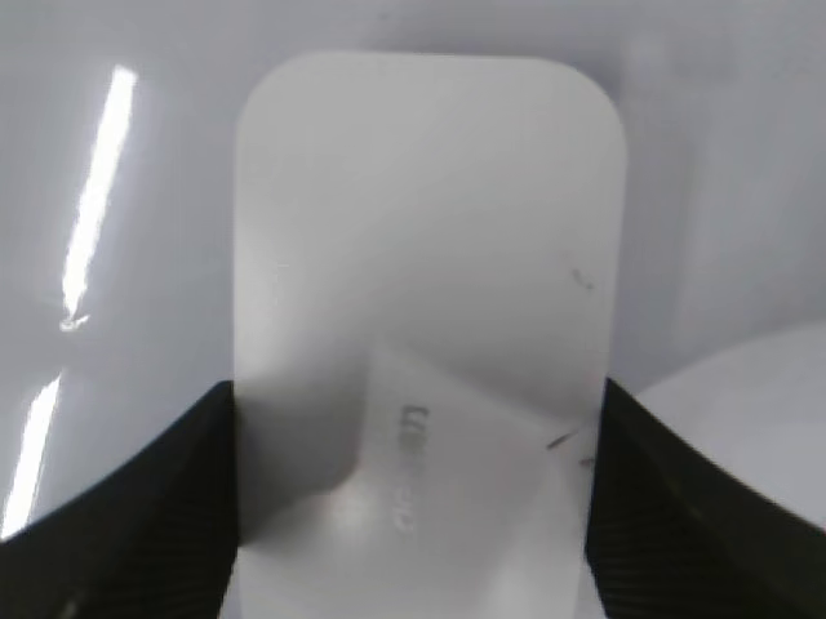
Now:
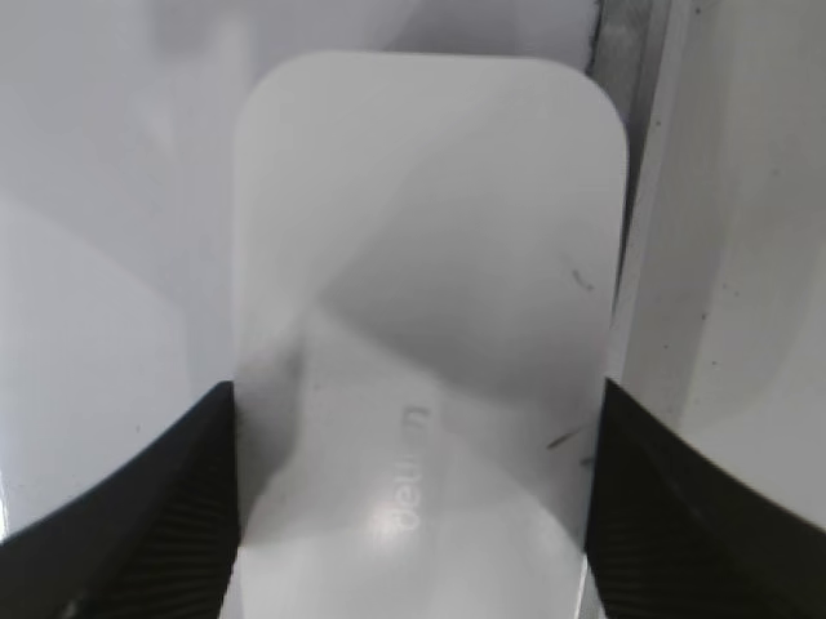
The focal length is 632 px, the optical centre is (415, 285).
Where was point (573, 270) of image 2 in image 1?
moved
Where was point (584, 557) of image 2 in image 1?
moved
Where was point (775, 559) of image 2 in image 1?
on the gripper
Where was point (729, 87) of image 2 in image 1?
out of view
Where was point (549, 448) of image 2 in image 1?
moved
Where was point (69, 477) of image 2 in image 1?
out of view
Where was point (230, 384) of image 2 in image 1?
on the gripper
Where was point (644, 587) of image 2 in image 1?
on the gripper
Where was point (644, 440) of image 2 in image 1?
on the gripper
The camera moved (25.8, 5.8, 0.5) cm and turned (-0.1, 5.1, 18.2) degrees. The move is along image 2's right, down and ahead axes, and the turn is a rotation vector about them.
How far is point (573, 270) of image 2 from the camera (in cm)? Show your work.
Same point in image 1: it moved, so can't triangulate
Depth ≈ 9.7 cm
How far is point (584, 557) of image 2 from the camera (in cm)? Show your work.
Same point in image 1: it moved, so can't triangulate
Depth ≈ 10.6 cm
